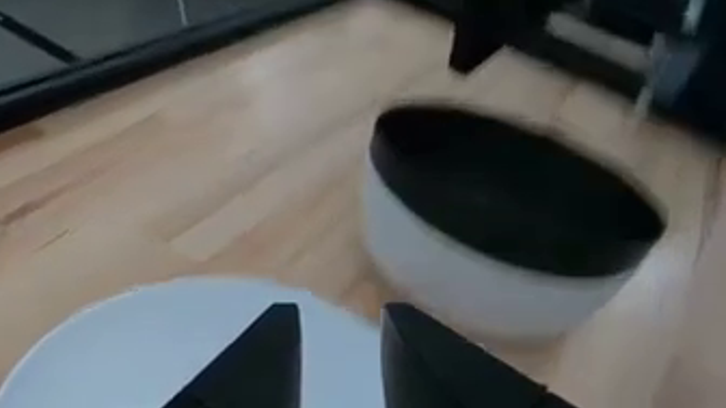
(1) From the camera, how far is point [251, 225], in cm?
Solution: Around 39.3 cm.
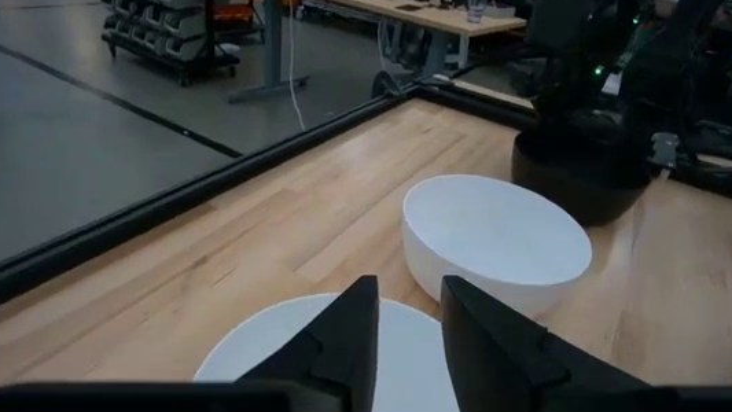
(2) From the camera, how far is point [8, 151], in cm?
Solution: Around 216.8 cm.
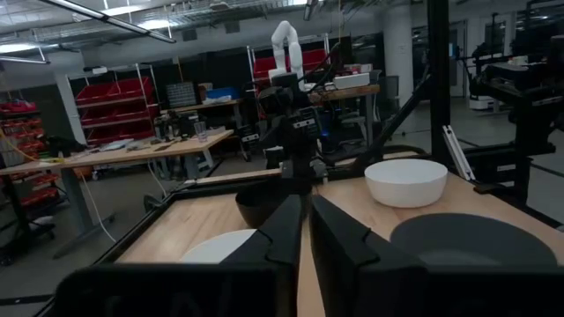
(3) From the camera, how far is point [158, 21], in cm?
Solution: Around 440.1 cm.
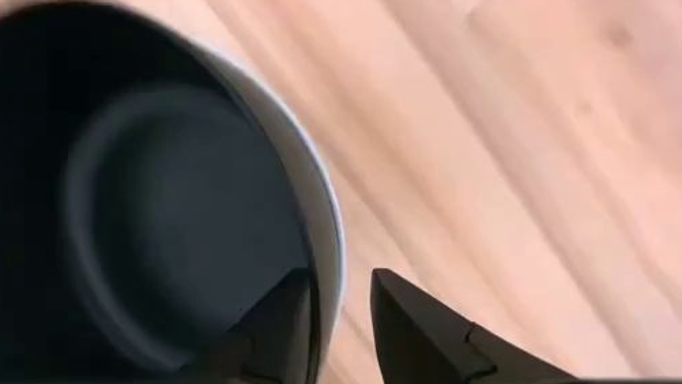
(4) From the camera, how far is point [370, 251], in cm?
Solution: Around 20.7 cm.
